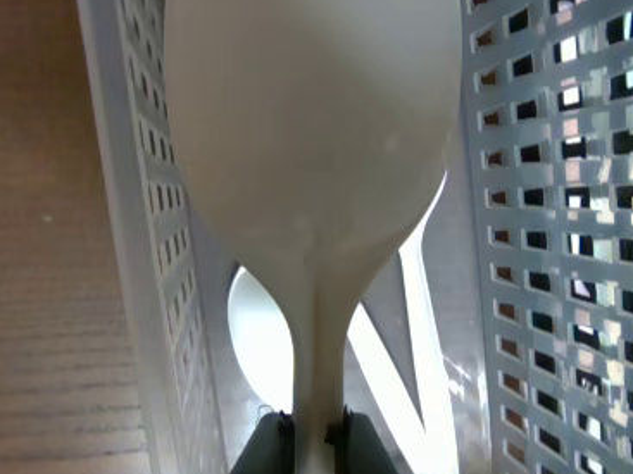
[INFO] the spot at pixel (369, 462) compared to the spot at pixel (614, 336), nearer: spot at pixel (369, 462)
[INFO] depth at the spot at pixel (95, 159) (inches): 7
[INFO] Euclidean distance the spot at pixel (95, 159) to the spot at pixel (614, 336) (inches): 7
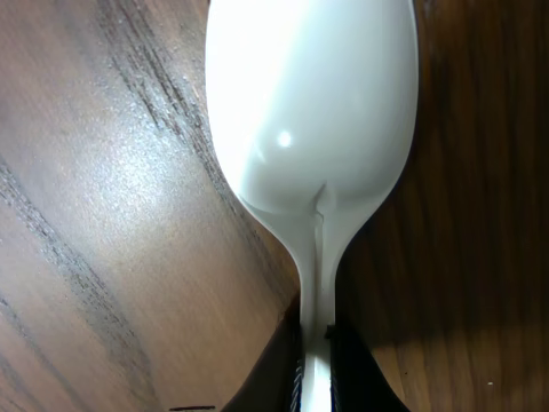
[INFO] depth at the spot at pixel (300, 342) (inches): 3
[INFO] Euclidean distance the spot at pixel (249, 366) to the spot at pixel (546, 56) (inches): 4
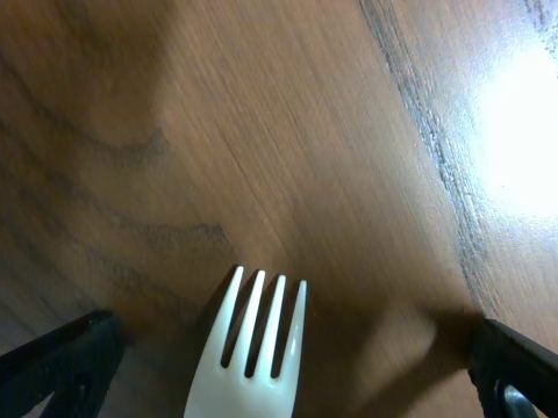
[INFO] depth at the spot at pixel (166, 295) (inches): 4
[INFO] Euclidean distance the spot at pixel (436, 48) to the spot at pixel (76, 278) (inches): 4
